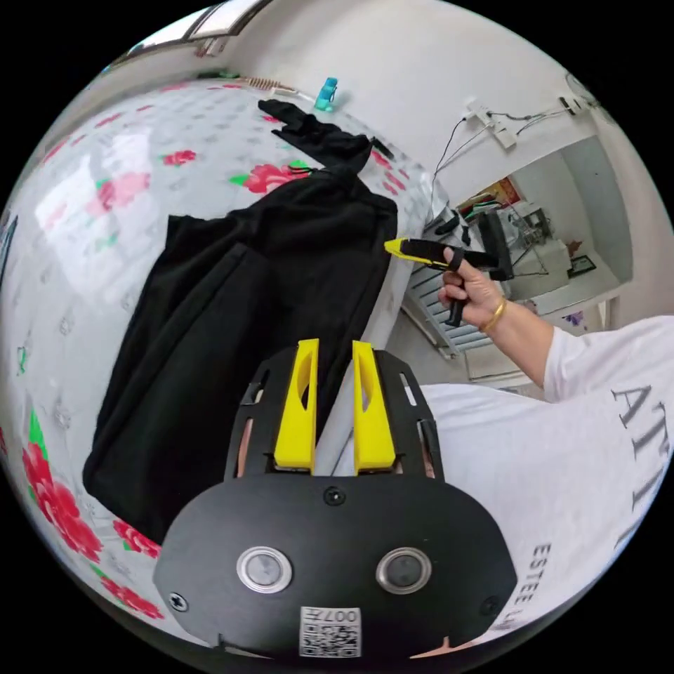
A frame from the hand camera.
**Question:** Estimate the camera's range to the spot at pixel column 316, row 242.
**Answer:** Approx. 26.1 cm.

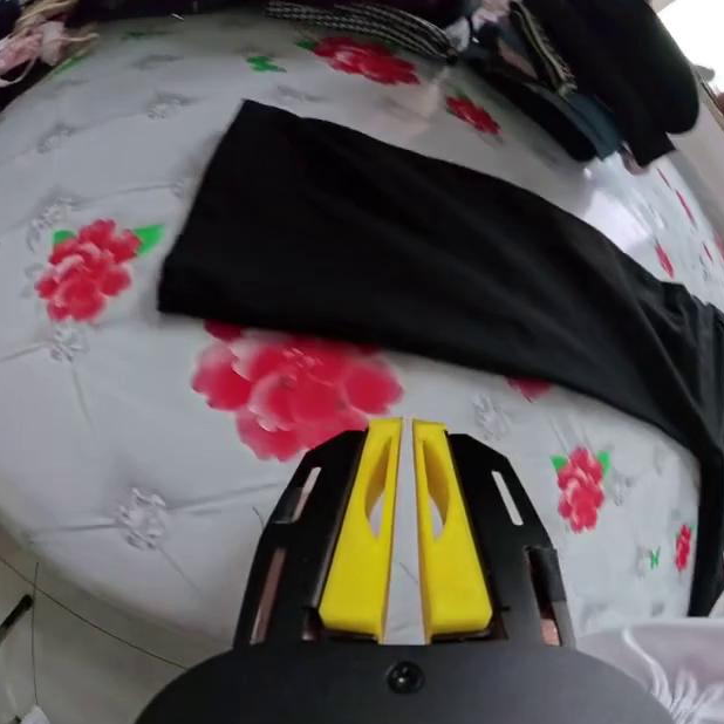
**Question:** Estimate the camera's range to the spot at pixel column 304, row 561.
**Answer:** Approx. 6.6 cm.

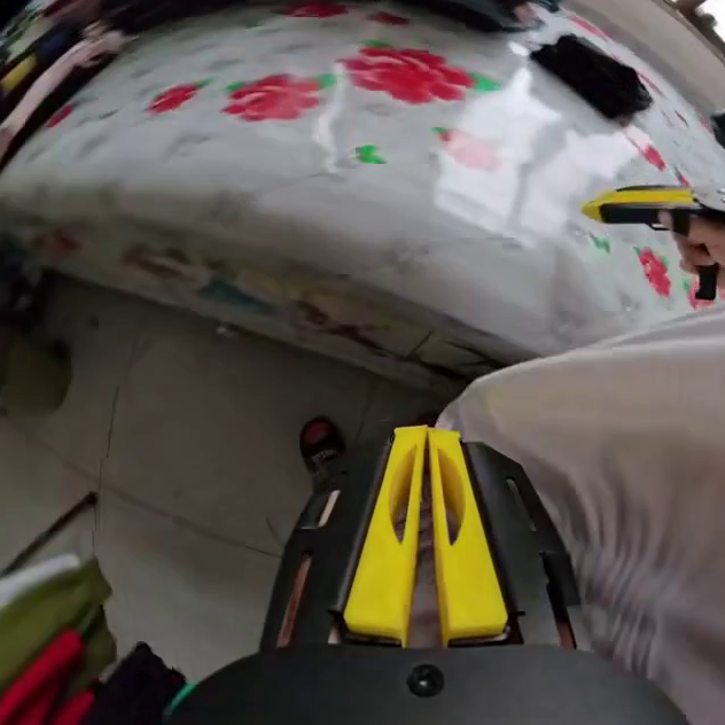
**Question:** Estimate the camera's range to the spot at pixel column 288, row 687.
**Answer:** Approx. 3.7 cm.

